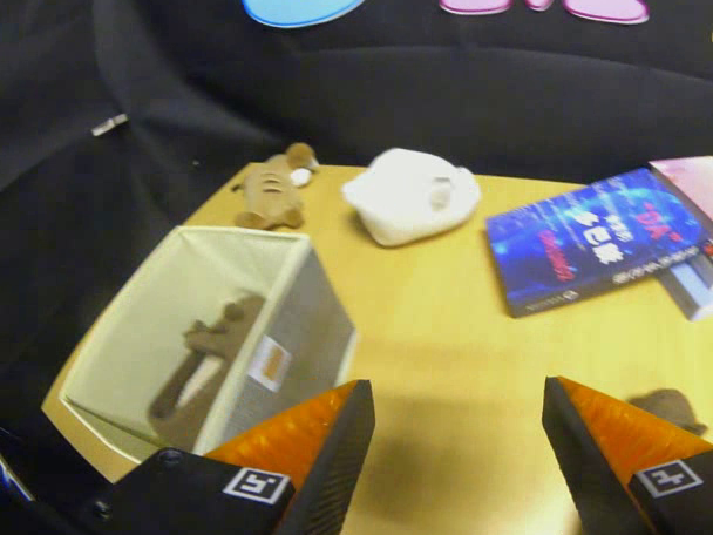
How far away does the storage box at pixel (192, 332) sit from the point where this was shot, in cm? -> 43.6
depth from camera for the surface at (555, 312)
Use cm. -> 42.0
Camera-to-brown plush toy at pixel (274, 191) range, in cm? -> 68.9
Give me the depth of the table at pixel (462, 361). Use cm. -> 41.2
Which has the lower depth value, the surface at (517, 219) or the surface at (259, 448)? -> surface at (259, 448)
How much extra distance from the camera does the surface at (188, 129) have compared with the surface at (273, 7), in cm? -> 36.0
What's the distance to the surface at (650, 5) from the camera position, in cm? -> 34.7
